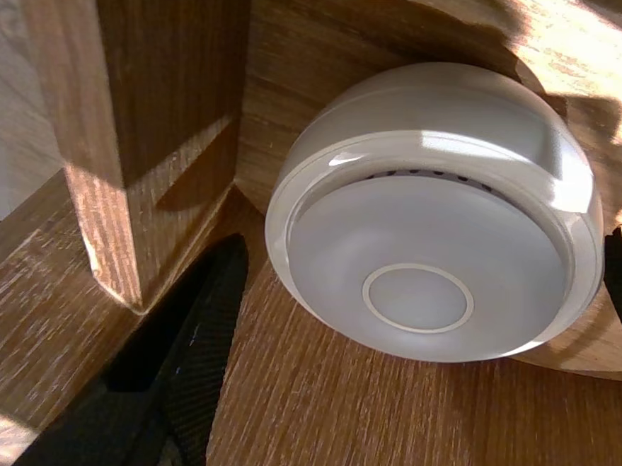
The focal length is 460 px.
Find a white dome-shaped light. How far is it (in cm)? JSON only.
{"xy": [434, 218], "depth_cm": 9.3}
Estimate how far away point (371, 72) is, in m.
0.135
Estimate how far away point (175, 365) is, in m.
0.075
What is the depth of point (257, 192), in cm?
17.7
